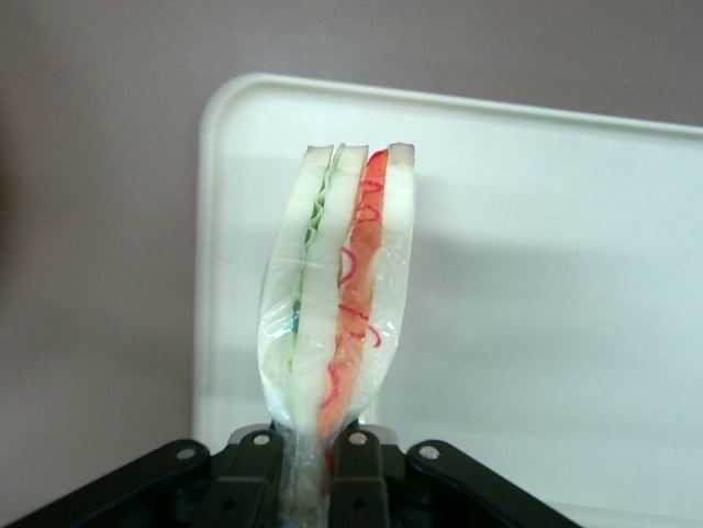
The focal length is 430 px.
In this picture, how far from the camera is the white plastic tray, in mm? 258 mm
